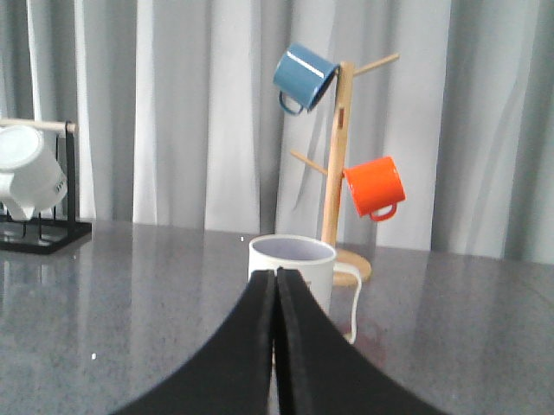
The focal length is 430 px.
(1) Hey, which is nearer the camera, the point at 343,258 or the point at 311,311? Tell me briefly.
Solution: Looks like the point at 311,311.
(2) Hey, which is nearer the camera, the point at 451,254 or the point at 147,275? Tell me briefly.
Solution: Looks like the point at 147,275.
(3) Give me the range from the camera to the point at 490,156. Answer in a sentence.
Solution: That's 28.2 in.
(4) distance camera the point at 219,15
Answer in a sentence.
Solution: It's about 28.4 in away.
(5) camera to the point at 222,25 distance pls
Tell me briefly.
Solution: Approximately 28.5 in.
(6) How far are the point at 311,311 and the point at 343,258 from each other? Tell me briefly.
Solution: Close to 22.2 in.
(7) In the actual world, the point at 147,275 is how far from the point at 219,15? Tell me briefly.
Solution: Approximately 17.6 in.
